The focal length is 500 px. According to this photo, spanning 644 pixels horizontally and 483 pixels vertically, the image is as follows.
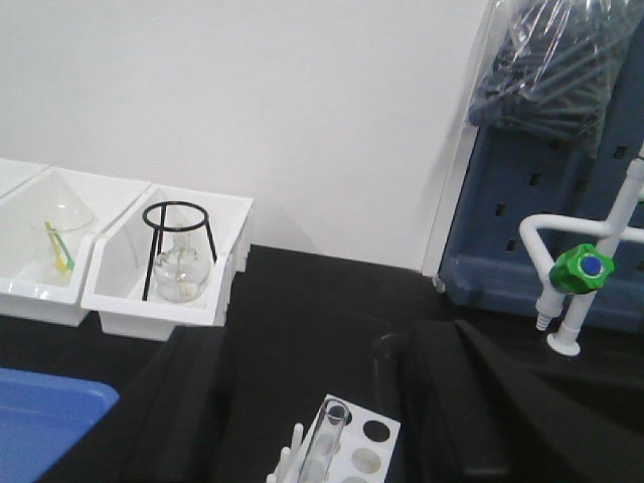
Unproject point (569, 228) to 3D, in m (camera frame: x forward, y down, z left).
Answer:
(0.620, 0.003, -0.305)

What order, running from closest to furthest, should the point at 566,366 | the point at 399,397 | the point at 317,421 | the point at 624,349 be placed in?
1. the point at 317,421
2. the point at 399,397
3. the point at 566,366
4. the point at 624,349

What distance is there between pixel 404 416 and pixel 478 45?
0.49m

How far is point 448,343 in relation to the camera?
0.10 meters

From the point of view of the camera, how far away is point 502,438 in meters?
0.08

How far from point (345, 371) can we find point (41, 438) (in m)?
0.32

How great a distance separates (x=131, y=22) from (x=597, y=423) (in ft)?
2.53

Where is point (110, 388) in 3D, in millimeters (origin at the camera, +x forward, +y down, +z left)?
(502, 162, 211)

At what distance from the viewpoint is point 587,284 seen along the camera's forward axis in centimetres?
44.2

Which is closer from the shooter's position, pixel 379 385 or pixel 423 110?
pixel 379 385

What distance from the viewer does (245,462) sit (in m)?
0.48

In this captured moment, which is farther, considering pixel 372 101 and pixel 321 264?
pixel 321 264

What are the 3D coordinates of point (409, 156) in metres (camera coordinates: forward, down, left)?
(0.764, -0.108, -0.134)

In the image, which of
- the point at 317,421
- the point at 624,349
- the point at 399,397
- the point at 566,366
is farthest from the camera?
the point at 624,349

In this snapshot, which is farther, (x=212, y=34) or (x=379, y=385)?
(x=212, y=34)

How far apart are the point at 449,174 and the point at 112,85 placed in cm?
52.4

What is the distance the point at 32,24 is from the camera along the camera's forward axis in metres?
0.72

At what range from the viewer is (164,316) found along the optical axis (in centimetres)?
57.0

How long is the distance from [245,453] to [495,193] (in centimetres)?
50.3

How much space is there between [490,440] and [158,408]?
5.3 centimetres

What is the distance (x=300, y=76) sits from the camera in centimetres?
72.2

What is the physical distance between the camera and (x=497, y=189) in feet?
2.45

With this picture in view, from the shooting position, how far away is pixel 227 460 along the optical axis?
483 mm
